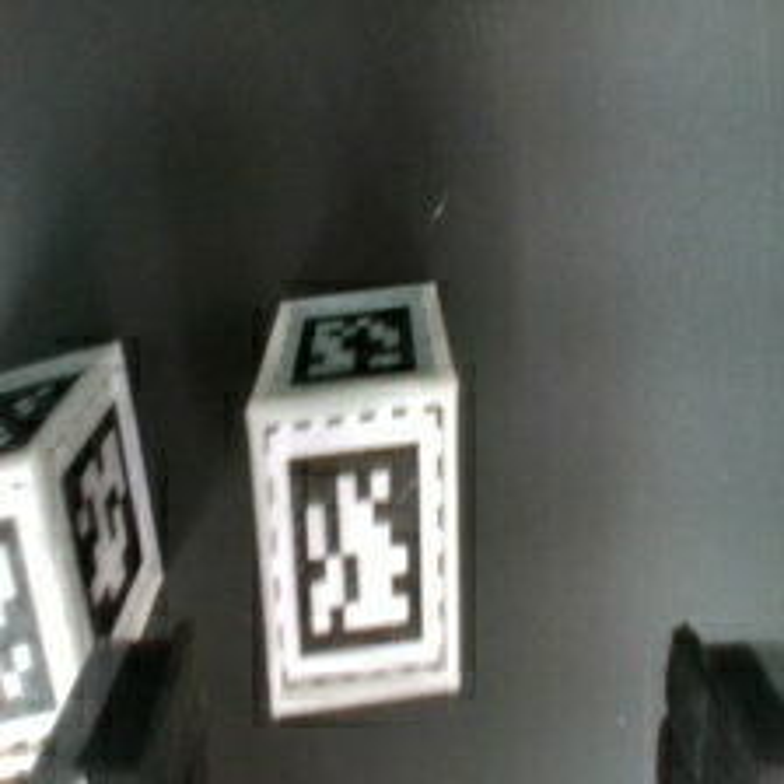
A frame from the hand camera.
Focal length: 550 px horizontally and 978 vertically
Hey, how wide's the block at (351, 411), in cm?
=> 3.0
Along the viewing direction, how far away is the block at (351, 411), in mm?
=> 81
